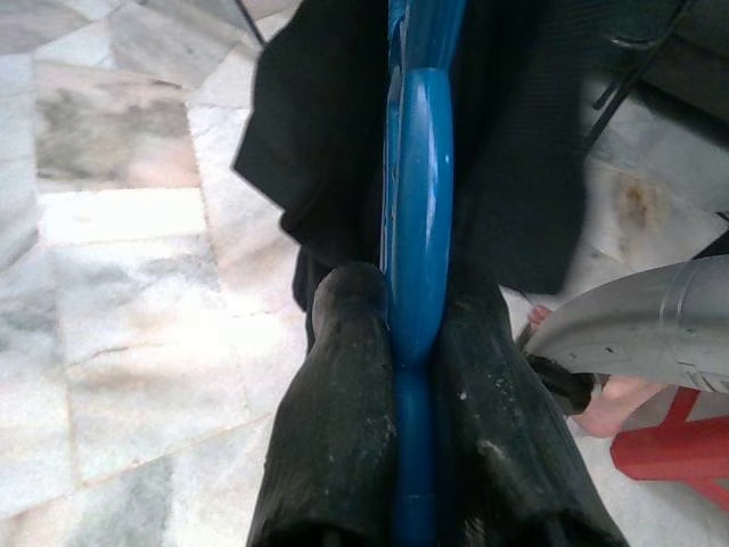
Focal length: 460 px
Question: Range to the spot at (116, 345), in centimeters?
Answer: 78.3

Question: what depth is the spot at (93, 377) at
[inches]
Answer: 29.8

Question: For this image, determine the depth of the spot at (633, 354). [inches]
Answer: 14.6

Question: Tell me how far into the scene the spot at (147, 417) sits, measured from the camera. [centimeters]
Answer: 74.0

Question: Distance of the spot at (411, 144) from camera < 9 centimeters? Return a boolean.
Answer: true

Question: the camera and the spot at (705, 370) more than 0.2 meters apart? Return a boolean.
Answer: true

